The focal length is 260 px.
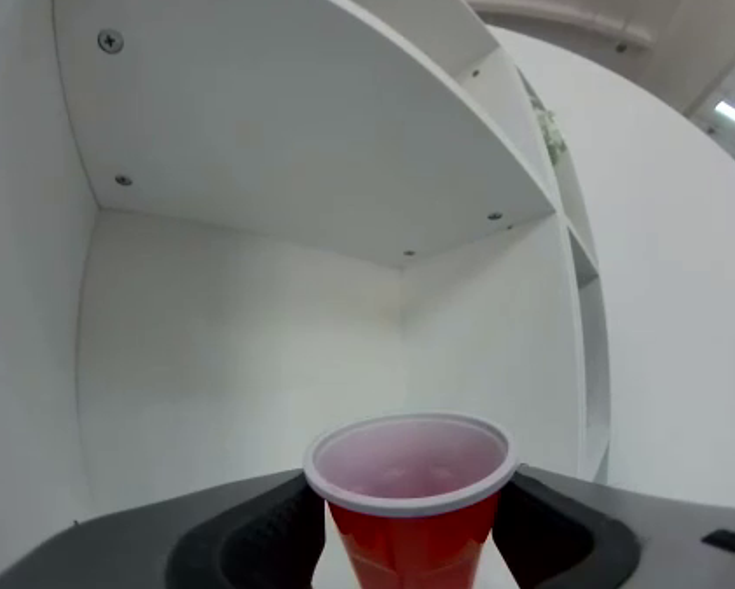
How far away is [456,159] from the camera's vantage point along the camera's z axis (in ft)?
0.610

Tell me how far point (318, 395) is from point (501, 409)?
21.3 centimetres

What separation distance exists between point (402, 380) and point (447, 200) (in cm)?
25.9

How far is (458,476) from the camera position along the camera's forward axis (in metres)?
0.079

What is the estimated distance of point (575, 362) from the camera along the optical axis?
7.65 inches

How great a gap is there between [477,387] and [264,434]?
0.246 m

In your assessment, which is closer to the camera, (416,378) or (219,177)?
(219,177)

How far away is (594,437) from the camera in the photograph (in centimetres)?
30.3

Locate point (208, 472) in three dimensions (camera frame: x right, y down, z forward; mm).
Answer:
(-165, 168, 209)

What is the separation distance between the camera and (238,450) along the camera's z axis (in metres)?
0.232

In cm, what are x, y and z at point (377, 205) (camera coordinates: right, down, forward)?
(0.9, -8.5, 25.2)

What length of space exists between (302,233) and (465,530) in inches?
11.82

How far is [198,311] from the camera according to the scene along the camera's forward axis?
0.805 feet

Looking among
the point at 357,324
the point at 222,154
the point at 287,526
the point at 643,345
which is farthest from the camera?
the point at 643,345

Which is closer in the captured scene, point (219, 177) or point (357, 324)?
point (219, 177)

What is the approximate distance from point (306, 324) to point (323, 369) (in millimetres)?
58

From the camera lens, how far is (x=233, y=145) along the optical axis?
6.78 inches

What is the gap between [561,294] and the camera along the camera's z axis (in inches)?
8.55

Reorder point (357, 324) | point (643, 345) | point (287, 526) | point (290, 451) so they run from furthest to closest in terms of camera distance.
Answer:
1. point (643, 345)
2. point (357, 324)
3. point (290, 451)
4. point (287, 526)

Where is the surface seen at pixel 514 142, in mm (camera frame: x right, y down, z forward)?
(173, -196, 283)

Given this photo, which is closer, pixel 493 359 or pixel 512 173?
pixel 512 173

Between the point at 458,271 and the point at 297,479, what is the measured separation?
1.002ft

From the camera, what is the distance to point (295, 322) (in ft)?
0.995
